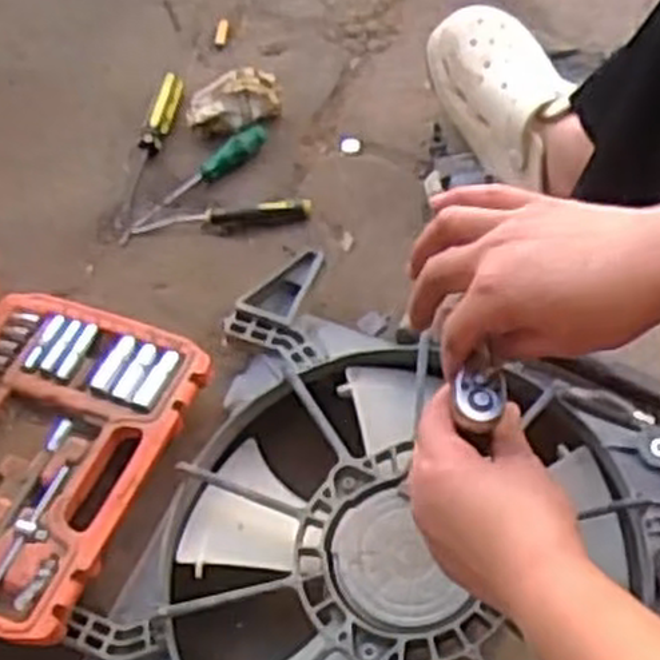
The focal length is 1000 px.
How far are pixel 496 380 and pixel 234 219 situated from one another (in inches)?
17.66

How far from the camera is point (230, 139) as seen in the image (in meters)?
0.929

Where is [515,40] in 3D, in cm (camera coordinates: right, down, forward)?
(15.9, -24.4, 86.3)

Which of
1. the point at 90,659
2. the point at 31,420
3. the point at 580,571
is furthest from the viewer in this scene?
the point at 31,420

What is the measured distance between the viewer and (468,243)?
50.6 centimetres

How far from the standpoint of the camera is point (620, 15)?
101.8cm

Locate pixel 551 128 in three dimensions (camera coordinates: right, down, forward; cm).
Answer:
(17.9, -16.0, 80.8)

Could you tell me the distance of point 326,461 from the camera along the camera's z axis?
0.730 meters

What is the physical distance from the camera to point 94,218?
0.922 metres

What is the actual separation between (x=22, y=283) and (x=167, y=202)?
144mm

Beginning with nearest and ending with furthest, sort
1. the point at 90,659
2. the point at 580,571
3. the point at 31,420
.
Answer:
the point at 580,571 → the point at 90,659 → the point at 31,420

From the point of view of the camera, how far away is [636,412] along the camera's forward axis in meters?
0.770

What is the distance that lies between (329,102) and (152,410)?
1.241 ft

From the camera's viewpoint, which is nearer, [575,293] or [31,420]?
[575,293]

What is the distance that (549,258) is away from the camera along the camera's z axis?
1.502 feet

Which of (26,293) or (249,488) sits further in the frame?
(26,293)

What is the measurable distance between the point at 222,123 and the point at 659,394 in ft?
1.502

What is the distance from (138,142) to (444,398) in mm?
536

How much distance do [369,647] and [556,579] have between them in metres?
0.232

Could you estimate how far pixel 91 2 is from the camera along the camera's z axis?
105.1 cm

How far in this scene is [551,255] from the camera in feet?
1.503

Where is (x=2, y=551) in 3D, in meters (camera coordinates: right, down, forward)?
(-0.225, 0.155, 0.708)

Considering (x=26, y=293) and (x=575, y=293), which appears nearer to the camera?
(x=575, y=293)
